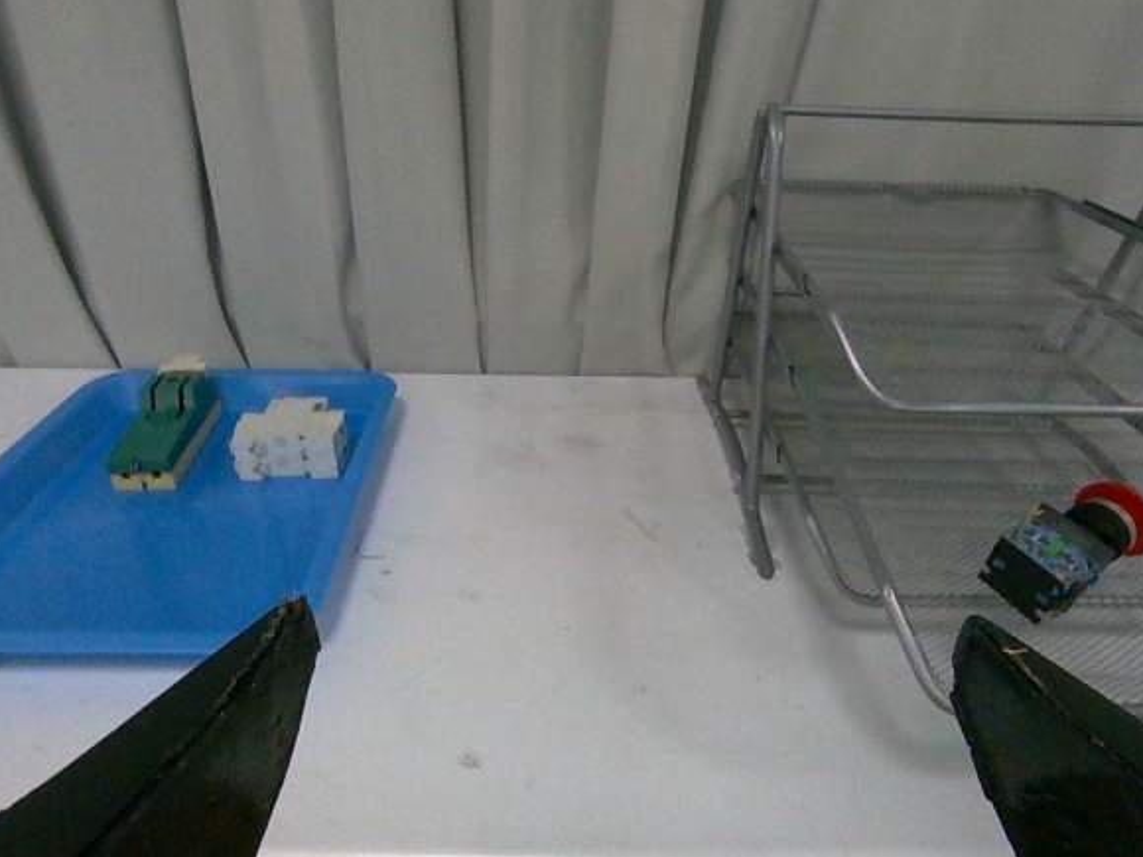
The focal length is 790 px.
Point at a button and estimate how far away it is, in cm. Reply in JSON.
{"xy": [1071, 552], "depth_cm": 34.8}
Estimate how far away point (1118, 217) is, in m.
0.577
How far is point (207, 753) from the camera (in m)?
0.075
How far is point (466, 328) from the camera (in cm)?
70.6
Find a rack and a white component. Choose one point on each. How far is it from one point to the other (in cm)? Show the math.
Rack: at (769, 351), depth: about 50.9 cm
White component: at (290, 444), depth: about 56.8 cm
Gap in the image plane: about 33.5 cm
Depth gap = 56.8 - 50.9 = 5.9 cm
Distance = sqrt(gap in the image plane^2 + depth gap^2) = sqrt(33.5^2 + 5.9^2) = 34.0 cm
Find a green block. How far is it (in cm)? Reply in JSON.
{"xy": [162, 432], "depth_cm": 58.6}
